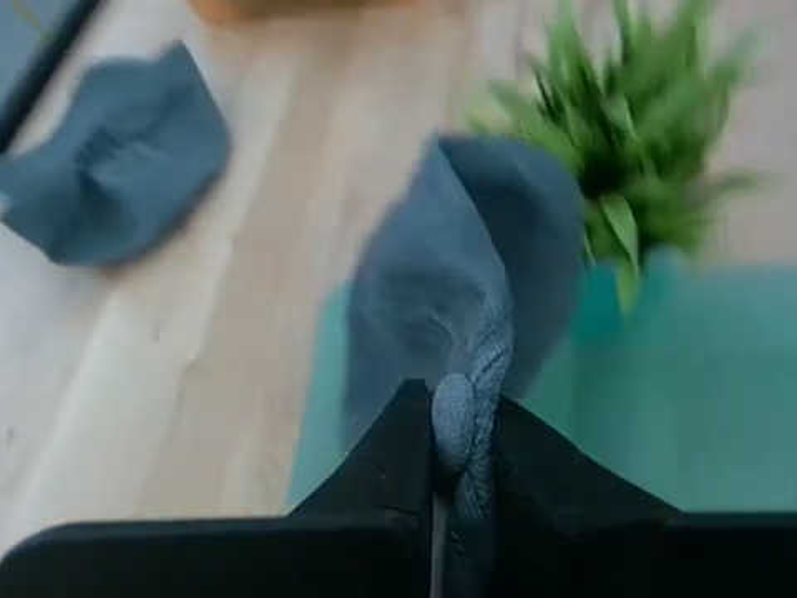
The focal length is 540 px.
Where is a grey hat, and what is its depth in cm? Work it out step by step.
Position in the image: (98, 191)
Edges: (22, 237), (206, 89)
Span in pixels = sqrt((206 - 22)^2 + (237 - 89)^2) = 236 px
Physical span ≈ 18.1 cm
Distance from the camera = focal length * physical span / span in pixels = 540 * 18.1 / 236 = 41.4 cm
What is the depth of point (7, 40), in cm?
261.2
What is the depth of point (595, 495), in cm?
6.1
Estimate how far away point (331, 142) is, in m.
0.417
